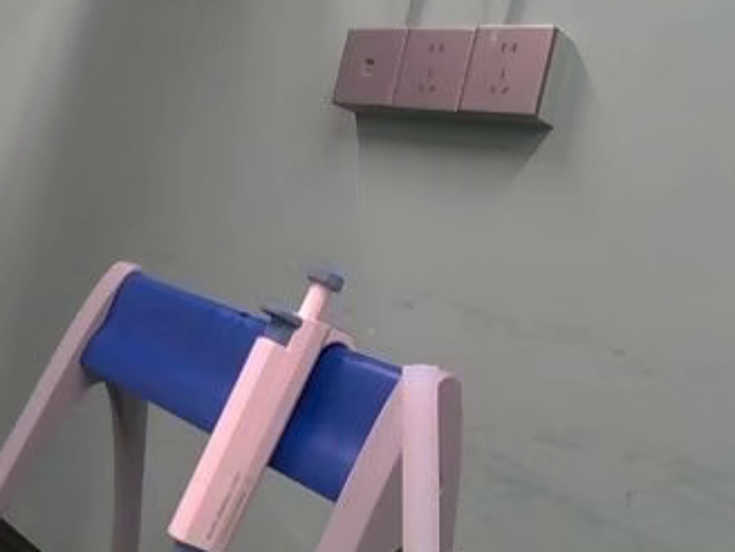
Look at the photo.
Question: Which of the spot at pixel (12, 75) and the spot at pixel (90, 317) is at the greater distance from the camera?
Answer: the spot at pixel (12, 75)

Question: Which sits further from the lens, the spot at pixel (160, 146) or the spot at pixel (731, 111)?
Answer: the spot at pixel (160, 146)

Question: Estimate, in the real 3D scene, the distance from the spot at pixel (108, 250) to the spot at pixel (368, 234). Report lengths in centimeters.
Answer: 49.3 centimeters

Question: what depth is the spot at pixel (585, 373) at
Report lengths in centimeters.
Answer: 76.4 centimeters

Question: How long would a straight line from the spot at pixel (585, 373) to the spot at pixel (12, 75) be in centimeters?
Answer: 122.5 centimeters

